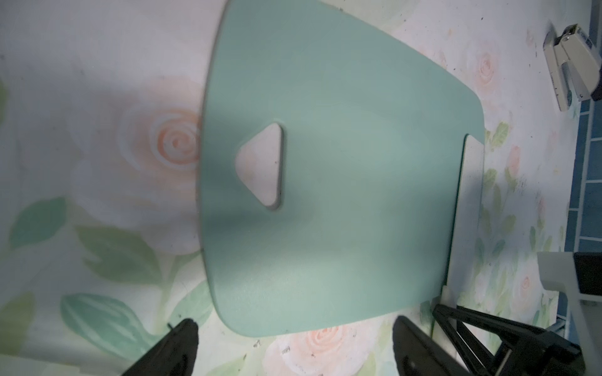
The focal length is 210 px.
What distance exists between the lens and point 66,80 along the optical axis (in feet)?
0.334

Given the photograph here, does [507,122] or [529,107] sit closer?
[507,122]

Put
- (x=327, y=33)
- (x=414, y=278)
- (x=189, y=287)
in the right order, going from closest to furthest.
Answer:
(x=189, y=287) → (x=327, y=33) → (x=414, y=278)

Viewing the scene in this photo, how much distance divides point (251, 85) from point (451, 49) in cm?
24.4

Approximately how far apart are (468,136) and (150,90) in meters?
0.327

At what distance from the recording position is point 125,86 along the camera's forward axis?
0.366 ft

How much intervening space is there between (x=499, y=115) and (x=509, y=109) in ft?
0.106

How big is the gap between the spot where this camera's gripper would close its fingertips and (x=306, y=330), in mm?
94

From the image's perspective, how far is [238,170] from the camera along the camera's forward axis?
0.139 m

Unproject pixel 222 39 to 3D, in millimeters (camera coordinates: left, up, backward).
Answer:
(46, 91, -131)

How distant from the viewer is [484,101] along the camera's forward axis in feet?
0.914

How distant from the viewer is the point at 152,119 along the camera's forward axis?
11.8 centimetres

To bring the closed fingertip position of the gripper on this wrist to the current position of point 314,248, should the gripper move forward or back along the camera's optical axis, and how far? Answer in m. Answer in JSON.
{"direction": "forward", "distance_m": 0.073}

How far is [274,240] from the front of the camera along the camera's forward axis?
0.153 meters

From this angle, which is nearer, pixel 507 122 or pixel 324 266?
pixel 324 266

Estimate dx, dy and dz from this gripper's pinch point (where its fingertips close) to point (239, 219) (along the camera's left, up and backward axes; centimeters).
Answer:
(3.8, 3.6, -4.6)

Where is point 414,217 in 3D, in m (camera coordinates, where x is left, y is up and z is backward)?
(-0.125, -0.021, -0.222)

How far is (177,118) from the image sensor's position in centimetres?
12.3

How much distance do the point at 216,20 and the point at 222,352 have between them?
20.0 cm

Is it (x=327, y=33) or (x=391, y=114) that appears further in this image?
(x=391, y=114)

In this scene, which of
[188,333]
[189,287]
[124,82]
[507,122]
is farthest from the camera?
[507,122]

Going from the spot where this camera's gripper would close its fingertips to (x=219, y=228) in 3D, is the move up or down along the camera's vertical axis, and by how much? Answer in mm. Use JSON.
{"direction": "up", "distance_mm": 31}

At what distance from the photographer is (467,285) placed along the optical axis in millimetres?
289

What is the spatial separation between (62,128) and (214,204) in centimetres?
7.8

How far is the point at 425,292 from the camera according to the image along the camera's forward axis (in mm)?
241

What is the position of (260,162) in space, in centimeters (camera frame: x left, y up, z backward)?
(2.5, 2.2, -14.6)
